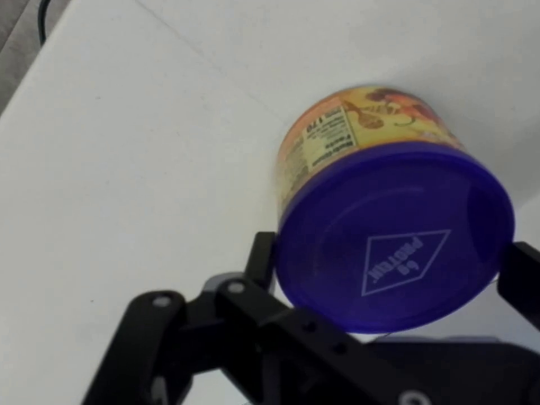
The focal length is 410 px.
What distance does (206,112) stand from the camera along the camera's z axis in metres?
0.18

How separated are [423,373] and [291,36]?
0.424 feet

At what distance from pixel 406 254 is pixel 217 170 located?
9.6 cm

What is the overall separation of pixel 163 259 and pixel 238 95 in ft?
0.34

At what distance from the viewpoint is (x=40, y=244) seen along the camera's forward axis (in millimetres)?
222

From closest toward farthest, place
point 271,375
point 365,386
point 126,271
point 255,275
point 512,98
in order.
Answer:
point 365,386 → point 271,375 → point 255,275 → point 512,98 → point 126,271

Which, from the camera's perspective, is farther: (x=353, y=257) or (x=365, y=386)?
(x=353, y=257)

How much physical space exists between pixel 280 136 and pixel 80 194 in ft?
0.33

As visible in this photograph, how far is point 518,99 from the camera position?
0.576 ft

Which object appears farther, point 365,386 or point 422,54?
point 422,54

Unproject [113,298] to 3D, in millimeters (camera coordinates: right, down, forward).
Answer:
(-89, 55, 247)

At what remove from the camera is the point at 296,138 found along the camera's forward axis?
0.561 ft

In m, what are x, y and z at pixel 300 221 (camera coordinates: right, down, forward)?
(0.010, 0.006, 0.139)

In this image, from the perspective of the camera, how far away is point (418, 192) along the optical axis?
0.13 m

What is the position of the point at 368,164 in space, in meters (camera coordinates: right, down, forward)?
(0.031, -0.012, 0.128)

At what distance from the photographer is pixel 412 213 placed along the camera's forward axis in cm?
13.7

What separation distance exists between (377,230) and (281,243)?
3.4 centimetres

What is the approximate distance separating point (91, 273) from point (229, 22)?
0.15 metres

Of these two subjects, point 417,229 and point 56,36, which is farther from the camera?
point 56,36

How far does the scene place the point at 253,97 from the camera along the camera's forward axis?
0.17 m

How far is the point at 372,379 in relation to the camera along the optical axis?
0.07 m

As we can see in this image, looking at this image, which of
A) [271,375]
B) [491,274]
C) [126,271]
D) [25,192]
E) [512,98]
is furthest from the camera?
[126,271]

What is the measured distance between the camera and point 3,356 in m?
0.28
